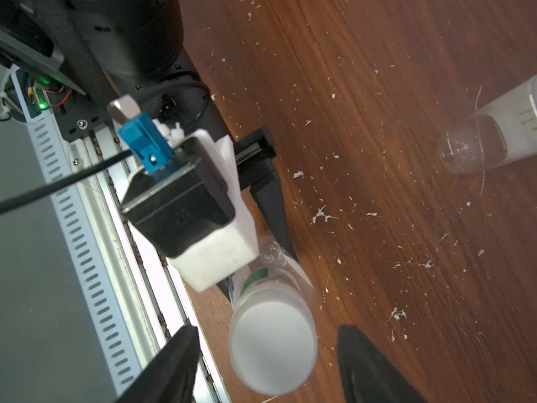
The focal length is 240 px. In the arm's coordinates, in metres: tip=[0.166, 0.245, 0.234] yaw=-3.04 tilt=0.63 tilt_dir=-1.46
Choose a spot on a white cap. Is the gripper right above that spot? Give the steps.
White cap: at (274, 353)
Going straight down, the gripper lands at: (259, 334)
Error right in the picture ≈ 0.006 m
Error up in the picture ≈ -0.008 m
Picture right, in the arm's axes = (cos(yaw), sin(yaw)) = (cos(-3.04), sin(-3.04)) = (-0.995, -0.101)
Picture up, in the arm's axes = (-sin(yaw), cos(yaw)) = (0.101, -0.995)
Move = error right × picture right + error up × picture up = 0.006 × (-0.995, -0.101) + (-0.008) × (0.101, -0.995) = (-0.007, 0.007) m
Target = tip + move = (0.166, 0.245) + (-0.007, 0.007) = (0.159, 0.252) m
Length of the move = √((-0.007)² + 0.007²) = 0.010 m
Lined up (within 0.02 m)? 0.010 < 0.02, so yes
